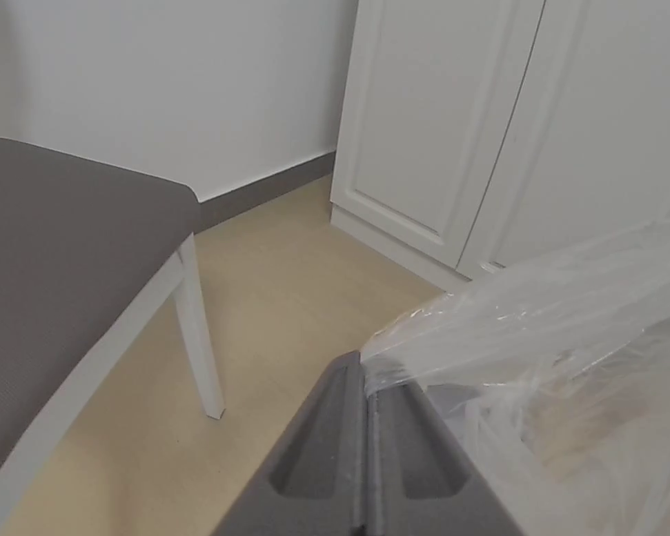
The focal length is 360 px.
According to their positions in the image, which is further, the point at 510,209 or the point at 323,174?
the point at 323,174

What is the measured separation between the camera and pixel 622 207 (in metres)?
0.520

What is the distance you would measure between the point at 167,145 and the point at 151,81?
0.152 m

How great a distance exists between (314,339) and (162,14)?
28.60 inches

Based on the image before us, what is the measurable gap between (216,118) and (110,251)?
643 mm

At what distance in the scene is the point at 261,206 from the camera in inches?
42.98

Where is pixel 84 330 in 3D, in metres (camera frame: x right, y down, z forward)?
(-0.162, 0.048, 0.212)

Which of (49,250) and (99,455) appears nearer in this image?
(49,250)

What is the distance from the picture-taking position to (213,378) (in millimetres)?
536

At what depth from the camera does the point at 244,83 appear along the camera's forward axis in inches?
31.09

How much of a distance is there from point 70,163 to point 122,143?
1.205 feet

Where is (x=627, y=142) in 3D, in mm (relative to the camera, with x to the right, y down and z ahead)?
(498, -186, 461)

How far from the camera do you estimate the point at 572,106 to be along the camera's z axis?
49.2 cm

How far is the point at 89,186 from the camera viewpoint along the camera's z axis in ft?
1.029

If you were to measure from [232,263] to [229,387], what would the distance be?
1.108 ft

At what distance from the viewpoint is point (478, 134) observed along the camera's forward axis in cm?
63.2

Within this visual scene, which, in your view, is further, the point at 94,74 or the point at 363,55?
the point at 363,55

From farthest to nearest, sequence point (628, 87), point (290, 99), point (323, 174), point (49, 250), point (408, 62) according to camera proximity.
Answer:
point (323, 174) → point (290, 99) → point (408, 62) → point (628, 87) → point (49, 250)

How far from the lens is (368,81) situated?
0.732m

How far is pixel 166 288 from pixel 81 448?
427 mm

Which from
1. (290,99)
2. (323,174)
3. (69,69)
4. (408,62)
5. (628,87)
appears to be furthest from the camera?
(323,174)

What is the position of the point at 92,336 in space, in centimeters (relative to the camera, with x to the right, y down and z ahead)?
(-15.8, 5.2, 21.6)

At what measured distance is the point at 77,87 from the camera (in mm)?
512
